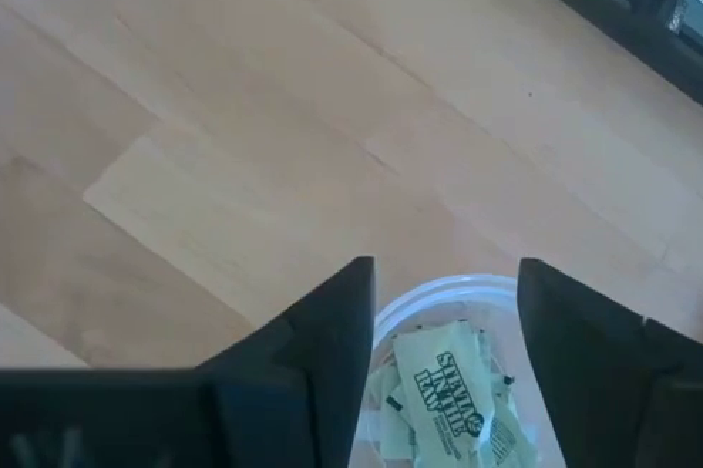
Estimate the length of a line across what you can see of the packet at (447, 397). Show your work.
Actual size ≈ 3.4 cm
Endpoints: (407, 407), (490, 387)
Apparent size = √((490 − 407)² + (407 − 387)²) = 85 px
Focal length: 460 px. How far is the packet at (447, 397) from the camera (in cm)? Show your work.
Distance = focal length × actual size / apparent size = 460 × 3.4 / 85 = 18.4 cm
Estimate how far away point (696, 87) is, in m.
0.27
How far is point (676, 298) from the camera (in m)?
0.24
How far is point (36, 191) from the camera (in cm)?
19.3
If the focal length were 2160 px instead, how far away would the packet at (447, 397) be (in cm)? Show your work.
Distance = focal length × actual size / apparent size = 2160 × 3.4 / 85 = 86.4 cm
